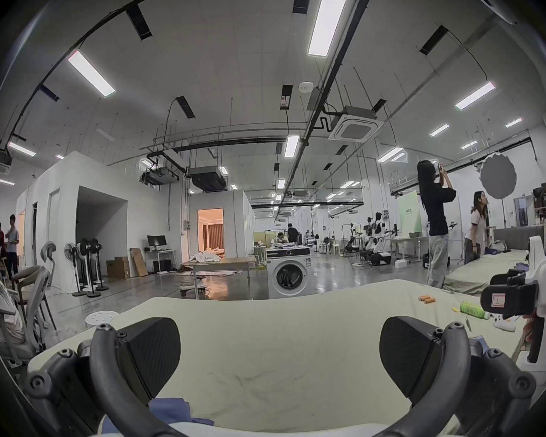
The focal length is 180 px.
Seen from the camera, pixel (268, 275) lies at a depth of 7.5 feet.
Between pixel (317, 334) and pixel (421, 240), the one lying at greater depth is pixel (421, 240).
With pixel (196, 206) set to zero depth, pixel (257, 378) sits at -22.7 feet.
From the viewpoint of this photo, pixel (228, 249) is 23.6 feet away.
